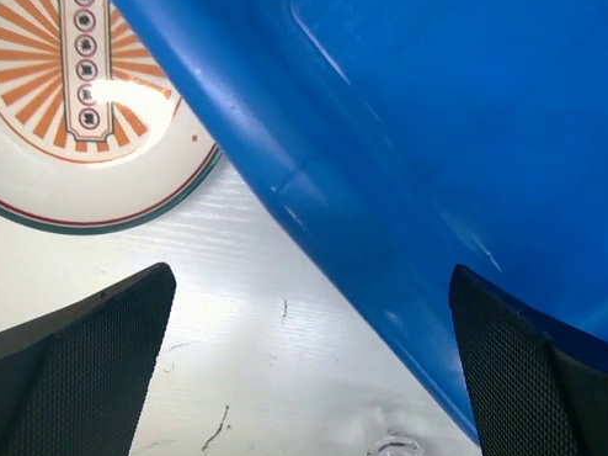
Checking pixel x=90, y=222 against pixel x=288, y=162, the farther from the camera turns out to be pixel x=90, y=222.
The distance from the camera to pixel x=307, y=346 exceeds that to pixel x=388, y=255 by 6.2 inches.
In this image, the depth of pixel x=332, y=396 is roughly 13.2 inches.
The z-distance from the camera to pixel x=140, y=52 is 11.2 inches.
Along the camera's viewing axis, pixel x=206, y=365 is 13.1 inches out.
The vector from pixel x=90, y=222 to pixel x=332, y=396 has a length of 7.6 inches.
